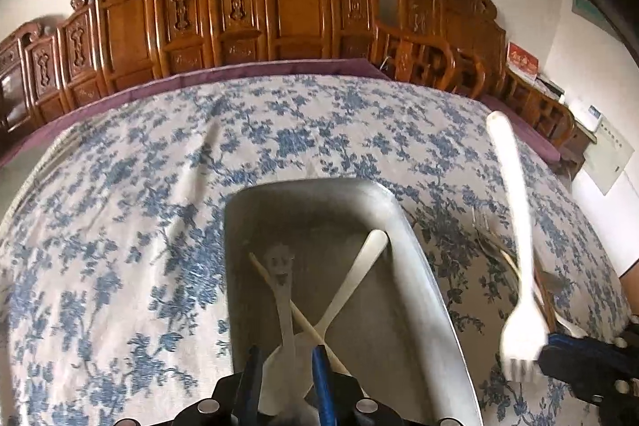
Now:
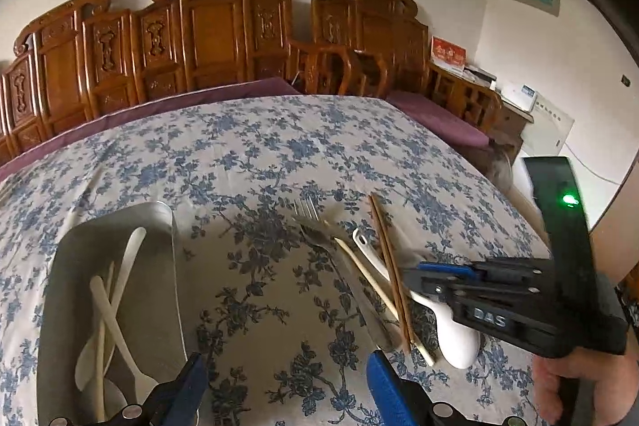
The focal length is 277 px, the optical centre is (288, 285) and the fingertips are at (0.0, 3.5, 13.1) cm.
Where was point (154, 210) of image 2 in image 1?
[360, 190]
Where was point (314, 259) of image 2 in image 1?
[492, 271]
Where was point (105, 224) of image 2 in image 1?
[289, 192]
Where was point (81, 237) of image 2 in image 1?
[249, 202]
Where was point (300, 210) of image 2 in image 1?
[469, 216]
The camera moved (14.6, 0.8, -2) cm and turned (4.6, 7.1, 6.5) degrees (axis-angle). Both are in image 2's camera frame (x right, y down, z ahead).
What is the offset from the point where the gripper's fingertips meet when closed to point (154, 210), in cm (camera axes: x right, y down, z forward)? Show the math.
Match in image 1: (360, 190)
Lens distortion: too large to triangulate
Depth by eye ~ 22.6 cm
Right of the camera ~ -12.3 cm
Down from the camera ~ -6.8 cm
Offset = (right, down, depth) - fingertips = (-12.3, -6.8, 22.6) - (0.0, 3.5, 13.1) = (-12.3, -10.3, 9.5) cm
Between the fingers? no
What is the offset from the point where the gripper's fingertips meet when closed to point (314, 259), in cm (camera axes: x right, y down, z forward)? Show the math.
Match in image 1: (492, 271)
Lens distortion: too large to triangulate
Depth by eye ~ 26.4 cm
Right of the camera = (x - centre x) * depth / focal length = (314 - 288) * 26.4 / 277 = 2.5 cm
Down from the camera = (y - centre y) * depth / focal length = (259 - 285) * 26.4 / 277 = -2.5 cm
Offset = (right, down, depth) - fingertips = (2.5, -2.5, 26.4) - (0.0, 3.5, 13.1) = (2.5, -6.0, 13.3) cm
Between the fingers? no
